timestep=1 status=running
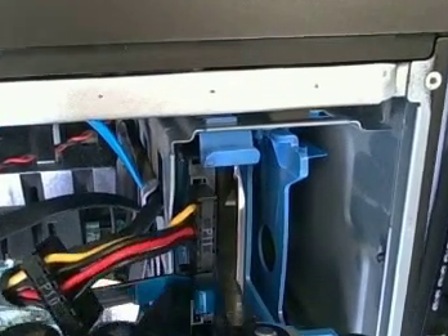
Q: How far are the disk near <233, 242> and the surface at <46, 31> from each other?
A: 9.0 cm
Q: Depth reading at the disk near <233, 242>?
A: 16.8 cm
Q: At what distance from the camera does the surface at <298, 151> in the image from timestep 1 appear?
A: 17.5 cm
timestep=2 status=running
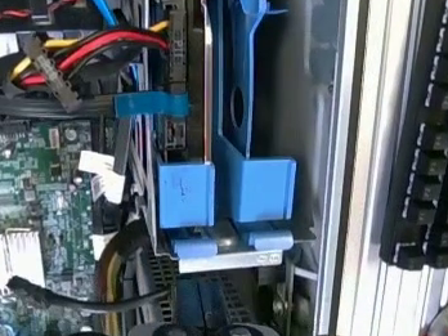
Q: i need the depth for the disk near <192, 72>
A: 19.1 cm
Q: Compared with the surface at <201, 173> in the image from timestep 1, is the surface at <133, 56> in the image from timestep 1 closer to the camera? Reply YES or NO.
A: YES
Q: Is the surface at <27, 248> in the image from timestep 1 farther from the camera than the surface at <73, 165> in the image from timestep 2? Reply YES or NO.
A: NO
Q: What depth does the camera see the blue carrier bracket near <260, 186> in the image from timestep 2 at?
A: 20.9 cm
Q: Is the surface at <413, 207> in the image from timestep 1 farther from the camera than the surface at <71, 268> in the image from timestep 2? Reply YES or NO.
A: NO
